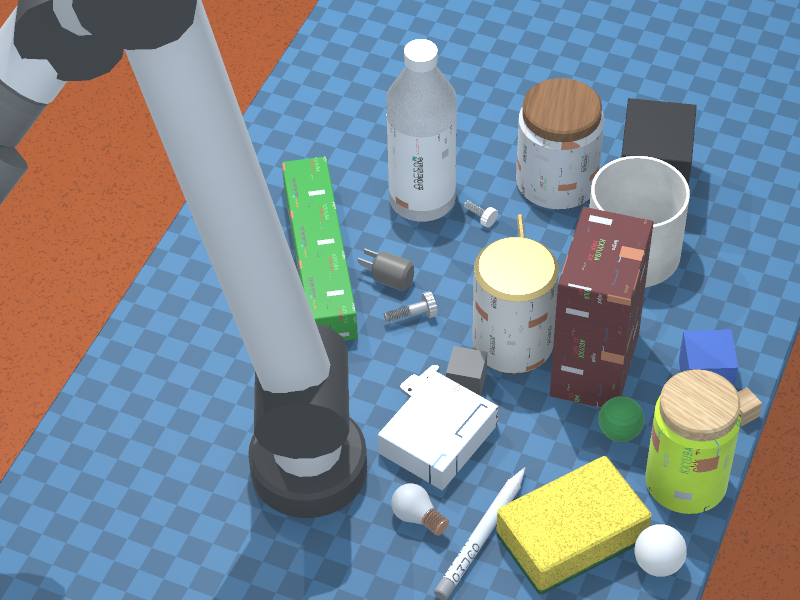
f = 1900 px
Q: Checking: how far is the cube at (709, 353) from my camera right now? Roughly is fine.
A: 1.7 m
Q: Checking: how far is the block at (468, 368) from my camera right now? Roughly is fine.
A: 1.7 m
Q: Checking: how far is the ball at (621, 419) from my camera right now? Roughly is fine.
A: 1.6 m
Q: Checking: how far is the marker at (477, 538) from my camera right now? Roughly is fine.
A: 1.6 m
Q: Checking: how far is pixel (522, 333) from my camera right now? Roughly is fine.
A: 1.7 m
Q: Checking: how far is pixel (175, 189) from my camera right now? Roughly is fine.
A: 2.7 m
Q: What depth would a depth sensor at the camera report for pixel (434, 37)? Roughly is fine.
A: 2.0 m
